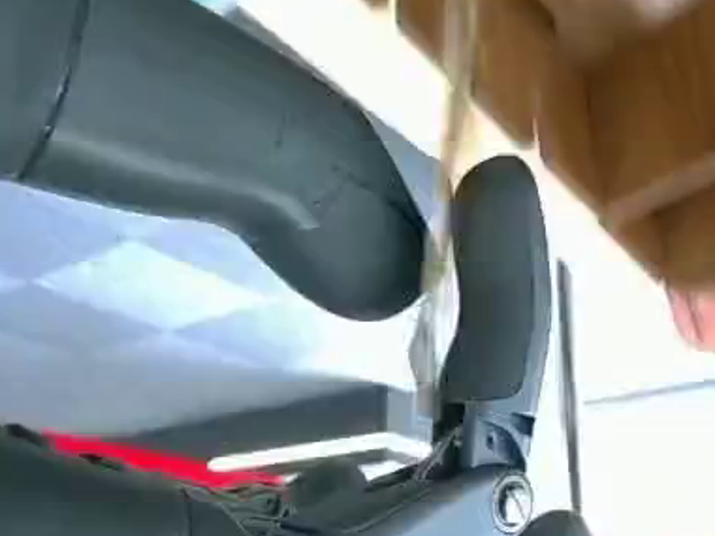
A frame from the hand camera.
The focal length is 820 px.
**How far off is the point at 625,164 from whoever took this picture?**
About 0.210 metres.

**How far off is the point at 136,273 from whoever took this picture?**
About 2.593 metres.

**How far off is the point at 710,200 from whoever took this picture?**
About 0.217 metres.

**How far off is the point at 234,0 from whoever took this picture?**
About 0.286 metres.

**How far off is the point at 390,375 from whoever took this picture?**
About 3.488 metres.

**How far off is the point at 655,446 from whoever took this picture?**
About 3.683 metres.

